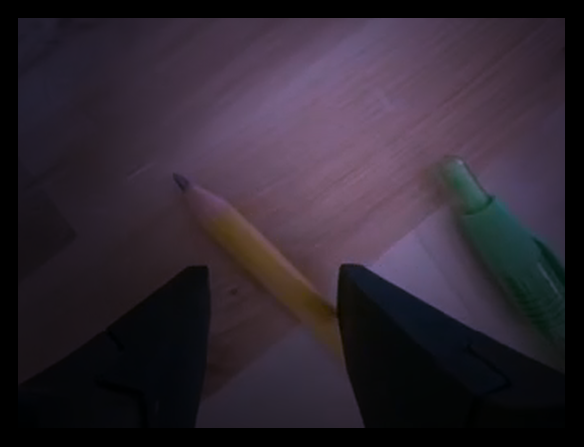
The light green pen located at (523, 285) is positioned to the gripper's right.
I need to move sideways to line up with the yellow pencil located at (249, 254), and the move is 6 millimeters to the left.
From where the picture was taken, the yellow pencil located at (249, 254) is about 100 millimeters away.
